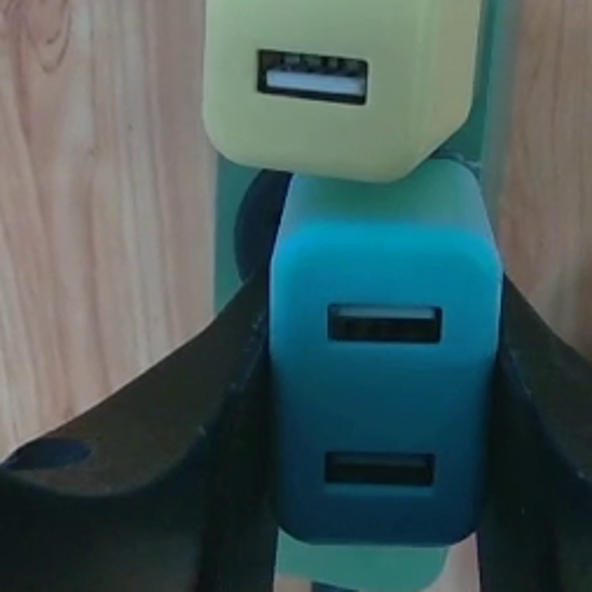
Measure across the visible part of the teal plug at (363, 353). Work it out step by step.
Actual span ≈ 2.6 cm
Edges: (270, 353), (497, 353)
Apparent span = 497 - 270 = 227 px
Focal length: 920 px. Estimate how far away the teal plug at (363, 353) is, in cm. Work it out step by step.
Distance = focal length × actual span / apparent span = 920 × 2.6 / 227 = 10.5 cm
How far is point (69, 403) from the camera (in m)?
0.211
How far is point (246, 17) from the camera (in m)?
0.098
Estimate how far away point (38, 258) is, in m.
0.204
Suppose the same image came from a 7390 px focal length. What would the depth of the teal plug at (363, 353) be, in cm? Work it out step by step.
Distance = focal length × actual span / apparent span = 7390 × 2.6 / 227 = 84.6 cm
